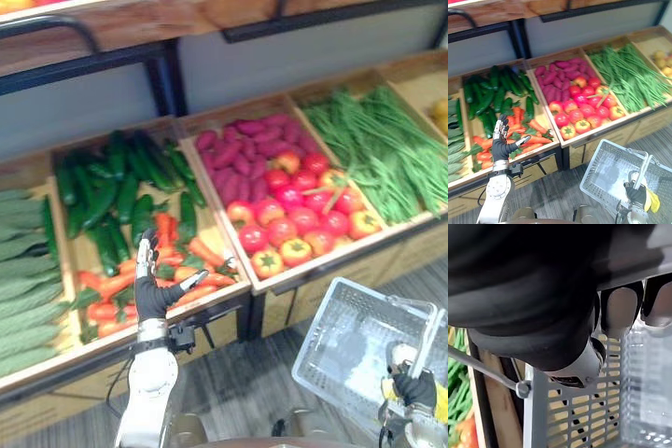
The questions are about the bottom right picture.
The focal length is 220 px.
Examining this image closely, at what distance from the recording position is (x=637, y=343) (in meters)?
0.354

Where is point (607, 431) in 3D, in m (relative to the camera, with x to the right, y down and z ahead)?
(0.078, 0.157, 0.346)

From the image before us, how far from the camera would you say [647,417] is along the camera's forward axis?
345mm

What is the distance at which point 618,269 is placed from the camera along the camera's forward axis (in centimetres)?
7.6

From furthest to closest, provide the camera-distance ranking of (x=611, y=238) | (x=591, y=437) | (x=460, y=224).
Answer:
(x=591, y=437)
(x=611, y=238)
(x=460, y=224)

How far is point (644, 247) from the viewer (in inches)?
2.72

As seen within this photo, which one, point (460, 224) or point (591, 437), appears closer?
point (460, 224)

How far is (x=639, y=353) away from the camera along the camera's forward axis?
0.355 metres

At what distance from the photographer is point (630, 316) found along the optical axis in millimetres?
99

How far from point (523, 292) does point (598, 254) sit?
2.6cm

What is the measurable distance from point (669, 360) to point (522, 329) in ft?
1.029

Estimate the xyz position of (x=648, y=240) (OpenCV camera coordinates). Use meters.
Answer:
(0.026, -0.028, 0.067)

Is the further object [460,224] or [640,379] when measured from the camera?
[640,379]

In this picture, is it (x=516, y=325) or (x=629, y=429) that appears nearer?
(x=516, y=325)

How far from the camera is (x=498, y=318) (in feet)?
0.209

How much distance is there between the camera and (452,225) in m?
0.044

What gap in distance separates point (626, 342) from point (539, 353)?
0.309m

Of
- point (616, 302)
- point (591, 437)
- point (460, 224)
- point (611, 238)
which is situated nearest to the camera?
point (460, 224)

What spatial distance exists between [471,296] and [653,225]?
0.175ft

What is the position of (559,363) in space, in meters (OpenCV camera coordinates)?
(0.000, 0.011, 0.089)

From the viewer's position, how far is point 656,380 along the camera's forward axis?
33.8cm

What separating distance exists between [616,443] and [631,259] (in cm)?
34.3
